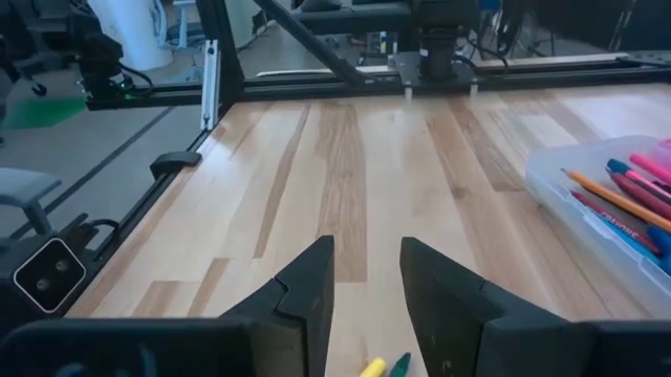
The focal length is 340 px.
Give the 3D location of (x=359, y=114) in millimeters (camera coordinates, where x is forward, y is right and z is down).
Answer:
(531, 35, -119)

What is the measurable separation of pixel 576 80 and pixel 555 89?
44mm

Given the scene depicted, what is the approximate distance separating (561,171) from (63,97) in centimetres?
444.8

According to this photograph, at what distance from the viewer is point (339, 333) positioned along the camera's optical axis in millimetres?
231

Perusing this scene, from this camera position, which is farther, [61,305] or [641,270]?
[61,305]

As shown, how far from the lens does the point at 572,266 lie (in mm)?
262

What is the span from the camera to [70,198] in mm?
1886

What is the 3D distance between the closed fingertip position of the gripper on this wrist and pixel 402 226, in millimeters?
211

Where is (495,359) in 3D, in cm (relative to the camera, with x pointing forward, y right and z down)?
(5.5, 2.6, 2.8)

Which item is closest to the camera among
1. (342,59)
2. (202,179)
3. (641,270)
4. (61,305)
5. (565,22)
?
(641,270)

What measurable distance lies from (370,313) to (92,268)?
0.239 meters

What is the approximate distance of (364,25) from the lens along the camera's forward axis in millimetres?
1022

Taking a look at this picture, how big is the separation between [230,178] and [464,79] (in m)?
0.410

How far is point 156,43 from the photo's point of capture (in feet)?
11.192

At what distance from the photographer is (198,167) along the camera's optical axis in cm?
43.2

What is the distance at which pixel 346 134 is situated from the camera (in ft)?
1.570

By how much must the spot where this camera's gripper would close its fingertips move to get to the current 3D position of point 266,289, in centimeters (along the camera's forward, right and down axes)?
(-4.1, -2.5, 0.1)

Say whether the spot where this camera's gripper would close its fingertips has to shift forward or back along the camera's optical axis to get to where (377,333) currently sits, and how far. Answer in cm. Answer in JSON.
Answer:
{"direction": "forward", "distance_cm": 11.9}

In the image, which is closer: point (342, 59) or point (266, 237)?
point (266, 237)

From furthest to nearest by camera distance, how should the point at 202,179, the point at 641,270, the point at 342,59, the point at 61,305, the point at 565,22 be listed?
1. the point at 565,22
2. the point at 342,59
3. the point at 202,179
4. the point at 61,305
5. the point at 641,270

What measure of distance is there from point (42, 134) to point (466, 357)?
360.3cm

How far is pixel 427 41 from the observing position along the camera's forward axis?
0.548 metres

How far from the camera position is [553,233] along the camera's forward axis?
0.293m

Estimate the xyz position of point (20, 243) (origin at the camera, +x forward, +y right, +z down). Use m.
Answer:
(0.246, -0.231, 0.038)

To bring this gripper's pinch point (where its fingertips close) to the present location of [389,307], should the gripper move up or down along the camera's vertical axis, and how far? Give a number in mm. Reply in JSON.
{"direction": "down", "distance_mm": 65}

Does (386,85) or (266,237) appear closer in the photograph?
(266,237)

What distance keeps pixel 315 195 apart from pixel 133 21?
384.0 centimetres
